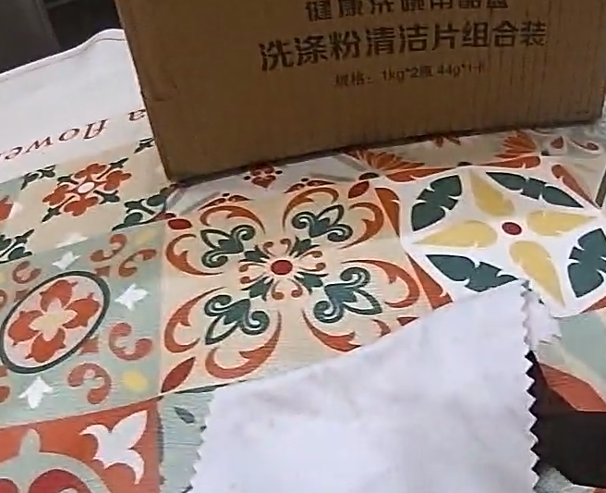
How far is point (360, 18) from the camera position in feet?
0.761

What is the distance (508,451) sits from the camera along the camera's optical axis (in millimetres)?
125

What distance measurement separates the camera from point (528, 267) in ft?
0.652

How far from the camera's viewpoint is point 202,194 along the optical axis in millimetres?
262

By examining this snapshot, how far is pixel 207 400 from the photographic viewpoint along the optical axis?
0.546ft

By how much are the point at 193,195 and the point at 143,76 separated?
2.44 inches

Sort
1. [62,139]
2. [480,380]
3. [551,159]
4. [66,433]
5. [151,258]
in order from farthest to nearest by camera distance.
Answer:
1. [62,139]
2. [551,159]
3. [151,258]
4. [66,433]
5. [480,380]

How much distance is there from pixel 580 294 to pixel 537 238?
33 millimetres

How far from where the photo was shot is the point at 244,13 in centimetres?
22.2

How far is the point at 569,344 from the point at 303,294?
93mm

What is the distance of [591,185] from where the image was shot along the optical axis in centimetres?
23.8

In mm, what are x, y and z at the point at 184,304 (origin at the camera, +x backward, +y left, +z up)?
(-205, 43, -21)

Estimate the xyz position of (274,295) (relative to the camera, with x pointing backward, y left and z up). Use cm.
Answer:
(-20.1, 1.0, -1.7)

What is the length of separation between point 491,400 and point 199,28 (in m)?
0.181

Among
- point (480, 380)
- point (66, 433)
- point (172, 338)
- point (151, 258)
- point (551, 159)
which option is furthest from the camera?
point (551, 159)

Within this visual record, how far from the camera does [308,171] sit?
10.50 inches

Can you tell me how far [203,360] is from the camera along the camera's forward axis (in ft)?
0.592

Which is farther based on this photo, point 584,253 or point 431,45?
point 431,45

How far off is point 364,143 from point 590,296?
0.137 m

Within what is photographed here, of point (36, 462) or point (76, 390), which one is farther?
point (76, 390)

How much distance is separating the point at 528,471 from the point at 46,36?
2.144ft

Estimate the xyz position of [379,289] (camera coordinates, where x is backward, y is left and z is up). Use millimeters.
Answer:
(-197, -26, -15)

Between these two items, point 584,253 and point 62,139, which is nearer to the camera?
point 584,253
